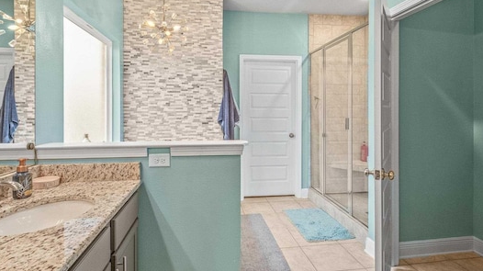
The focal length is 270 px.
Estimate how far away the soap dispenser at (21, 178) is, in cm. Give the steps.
Edges: (22, 158), (22, 198)
Actual size ≈ 20.1 cm
Size in the image = 198 − 158 = 40 px
Depth = focal length × actual size / size in the image = 270 × 20.1 / 40 = 135.7 cm
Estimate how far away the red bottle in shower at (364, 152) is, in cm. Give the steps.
Edges: (364, 141), (364, 162)
Actual size ≈ 24.4 cm
Size in the image = 162 − 141 = 21 px
Depth = focal length × actual size / size in the image = 270 × 24.4 / 21 = 313.7 cm
